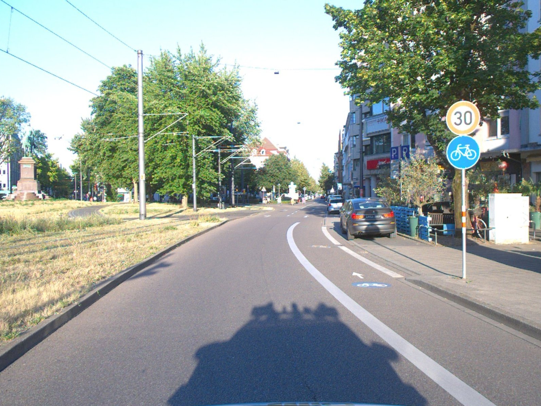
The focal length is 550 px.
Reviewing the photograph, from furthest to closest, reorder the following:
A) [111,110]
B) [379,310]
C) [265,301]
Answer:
1. [111,110]
2. [265,301]
3. [379,310]

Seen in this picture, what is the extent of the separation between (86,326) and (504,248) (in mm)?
13092

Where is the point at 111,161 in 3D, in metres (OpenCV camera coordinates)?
(-19.03, -4.73, 65.63)

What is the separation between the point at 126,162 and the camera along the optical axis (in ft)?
189

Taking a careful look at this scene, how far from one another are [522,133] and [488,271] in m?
22.3

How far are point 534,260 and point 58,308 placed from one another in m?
10.7

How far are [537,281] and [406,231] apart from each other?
40.9ft

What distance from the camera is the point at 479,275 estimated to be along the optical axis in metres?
10.4

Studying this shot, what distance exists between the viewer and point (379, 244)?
18.6 m

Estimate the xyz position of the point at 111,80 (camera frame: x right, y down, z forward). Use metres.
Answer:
(-18.98, -13.88, 65.45)

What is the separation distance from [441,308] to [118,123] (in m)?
60.8

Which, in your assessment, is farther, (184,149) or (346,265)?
(184,149)

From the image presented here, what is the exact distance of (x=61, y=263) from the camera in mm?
11907

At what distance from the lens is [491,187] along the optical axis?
20.9 m

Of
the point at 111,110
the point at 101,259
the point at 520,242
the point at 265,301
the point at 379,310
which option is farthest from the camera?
the point at 111,110

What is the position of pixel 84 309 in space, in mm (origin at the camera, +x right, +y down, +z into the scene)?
(-2531, 1376, 7475)

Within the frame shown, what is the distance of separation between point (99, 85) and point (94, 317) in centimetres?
6398

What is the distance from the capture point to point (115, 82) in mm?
64704

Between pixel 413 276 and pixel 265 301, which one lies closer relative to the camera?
pixel 265 301

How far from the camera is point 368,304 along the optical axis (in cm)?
817

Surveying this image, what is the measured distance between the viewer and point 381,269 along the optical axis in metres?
12.4

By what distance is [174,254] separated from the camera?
14.9 metres

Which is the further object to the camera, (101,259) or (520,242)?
(520,242)
